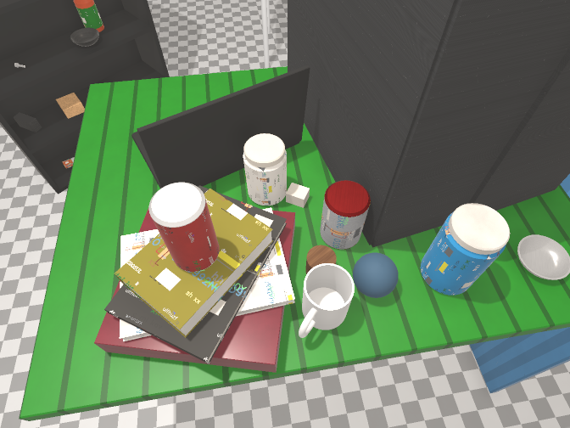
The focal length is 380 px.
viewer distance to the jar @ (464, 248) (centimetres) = 52.8
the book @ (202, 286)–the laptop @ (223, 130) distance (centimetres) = 28.5
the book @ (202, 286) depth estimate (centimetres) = 52.4
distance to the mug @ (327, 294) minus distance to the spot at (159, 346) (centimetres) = 8.8
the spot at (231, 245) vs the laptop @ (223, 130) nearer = spot at (231, 245)
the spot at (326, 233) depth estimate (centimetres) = 66.1
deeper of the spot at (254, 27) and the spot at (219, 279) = spot at (254, 27)
